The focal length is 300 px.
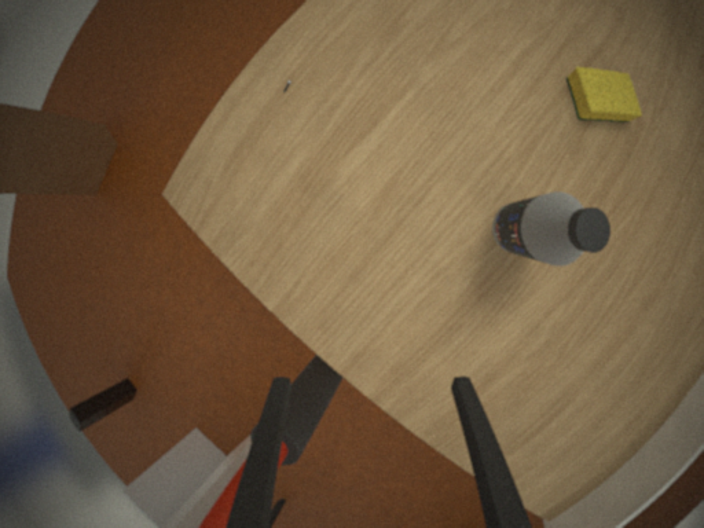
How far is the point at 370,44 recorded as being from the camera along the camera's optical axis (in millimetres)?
329

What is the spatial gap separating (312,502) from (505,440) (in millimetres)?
1897

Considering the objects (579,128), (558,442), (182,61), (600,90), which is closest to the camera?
(600,90)

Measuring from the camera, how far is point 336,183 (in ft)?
1.189

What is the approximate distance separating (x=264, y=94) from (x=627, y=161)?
51.8 cm

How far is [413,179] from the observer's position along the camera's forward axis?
342 mm

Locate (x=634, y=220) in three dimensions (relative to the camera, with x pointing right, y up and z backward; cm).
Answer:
(38.4, 5.9, -27.9)

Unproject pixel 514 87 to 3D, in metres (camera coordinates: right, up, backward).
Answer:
(0.206, 0.224, -0.298)

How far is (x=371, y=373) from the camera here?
15.04 inches

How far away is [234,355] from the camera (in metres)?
1.535

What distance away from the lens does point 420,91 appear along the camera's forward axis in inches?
12.82

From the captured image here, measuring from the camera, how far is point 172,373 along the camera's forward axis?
1.683 meters

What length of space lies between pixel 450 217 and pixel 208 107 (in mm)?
1626

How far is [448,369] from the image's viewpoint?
0.359 meters

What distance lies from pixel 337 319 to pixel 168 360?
1.854 metres

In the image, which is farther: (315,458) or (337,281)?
(315,458)

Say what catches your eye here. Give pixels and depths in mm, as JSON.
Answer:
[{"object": "sponge", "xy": [602, 95], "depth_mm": 238}, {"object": "bottle", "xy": [550, 228], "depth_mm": 187}]

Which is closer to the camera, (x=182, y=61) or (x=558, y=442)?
(x=558, y=442)
